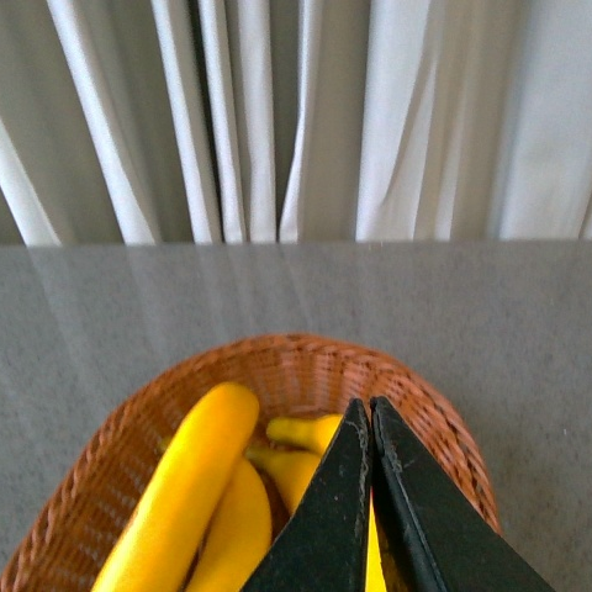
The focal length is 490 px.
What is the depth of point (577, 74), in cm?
49.9
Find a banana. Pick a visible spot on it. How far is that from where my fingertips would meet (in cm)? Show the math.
Where the fingertips would meet: at (368, 412), depth ≈ 10.0 cm
Banana: at (152, 554), depth ≈ 20.6 cm
Forward = object depth − fingertip depth = 20.6 − 10.0 = 10.6 cm
Right of the fingertips ≈ -8.3 cm
Down from the fingertips ≈ 8.5 cm
Straight-line distance = √(forward² + right² + down²) = √(10.6² + (-8.3)² + 8.5²) = 15.9 cm
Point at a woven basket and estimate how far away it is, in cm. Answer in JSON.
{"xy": [300, 375], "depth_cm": 37.3}
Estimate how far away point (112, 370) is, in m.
0.451
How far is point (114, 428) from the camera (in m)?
0.308
